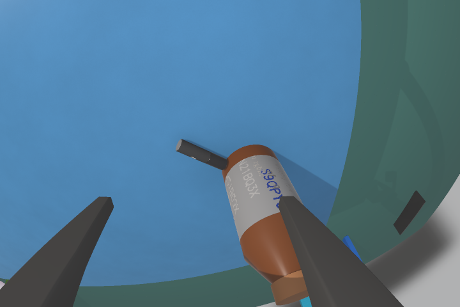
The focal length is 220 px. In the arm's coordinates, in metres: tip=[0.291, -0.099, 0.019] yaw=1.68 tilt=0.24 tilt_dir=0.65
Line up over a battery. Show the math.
Battery: at (201, 154)
Spot straight below the gripper: (187, 137)
Gap right in the picture: about 0.010 m
Gap up in the picture: about -0.011 m
Picture right, in the arm's axes = (cos(yaw), sin(yaw)) = (cos(1.68), sin(1.68)) = (-0.109, 0.994)
Picture up, in the arm's axes = (-sin(yaw), cos(yaw)) = (-0.994, -0.109)
Move = gap right * picture right + gap up * picture up = 0.010 * (-0.109, 0.994) + (-0.011) * (-0.994, -0.109) = (0.010, 0.011) m
Goal = tip + move = (0.291, -0.099) + (0.010, 0.011) = (0.301, -0.088) m
Length of the move = sqrt(0.010^2 + 0.011^2) = 0.015 m
Lined up before moving (within 0.02 m)? 0.015 < 0.02, so yes
